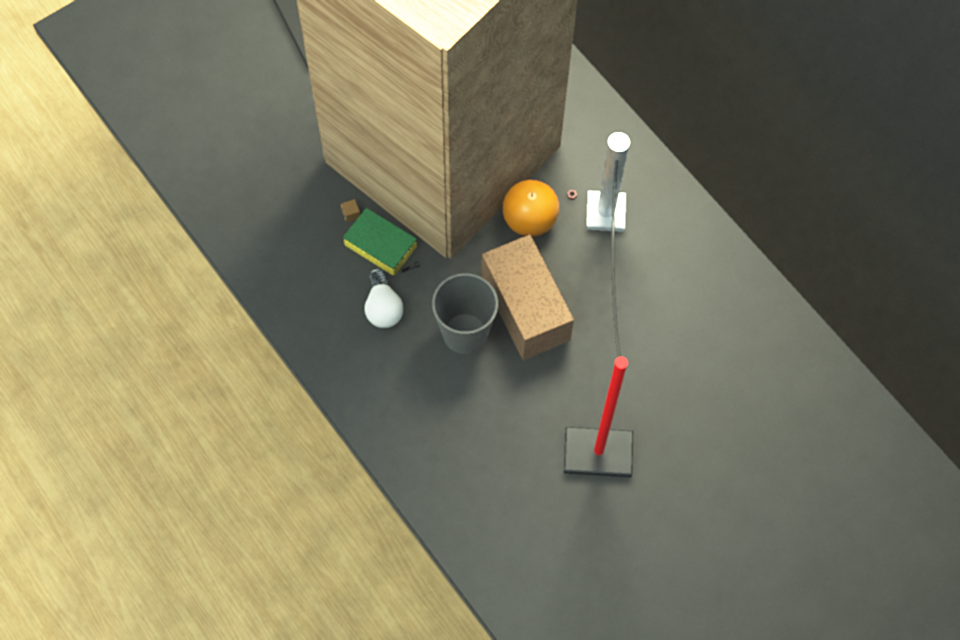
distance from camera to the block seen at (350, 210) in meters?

2.3 meters

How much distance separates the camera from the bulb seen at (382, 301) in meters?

2.2 meters

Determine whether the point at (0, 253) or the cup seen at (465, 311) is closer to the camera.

the cup seen at (465, 311)

